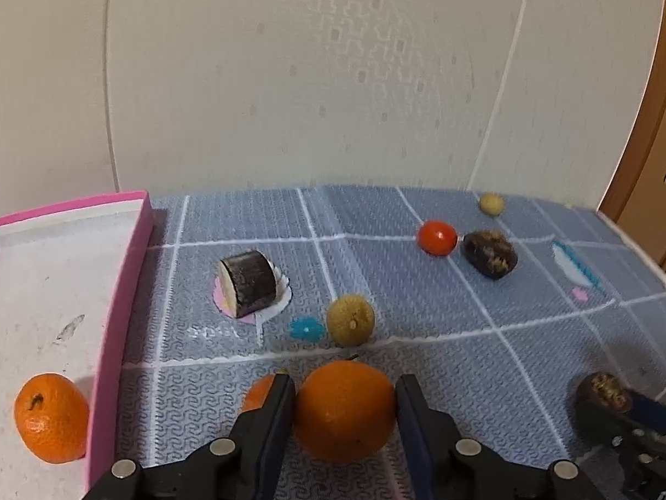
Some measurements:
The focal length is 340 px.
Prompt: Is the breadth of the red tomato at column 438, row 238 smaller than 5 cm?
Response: yes

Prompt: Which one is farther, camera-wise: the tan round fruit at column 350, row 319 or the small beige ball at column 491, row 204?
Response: small beige ball

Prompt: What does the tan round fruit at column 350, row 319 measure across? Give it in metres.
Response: 0.026

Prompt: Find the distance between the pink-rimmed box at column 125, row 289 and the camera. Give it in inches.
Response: 6.3

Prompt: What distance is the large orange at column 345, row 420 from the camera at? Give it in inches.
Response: 4.1

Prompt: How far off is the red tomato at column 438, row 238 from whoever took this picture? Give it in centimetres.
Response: 24.7

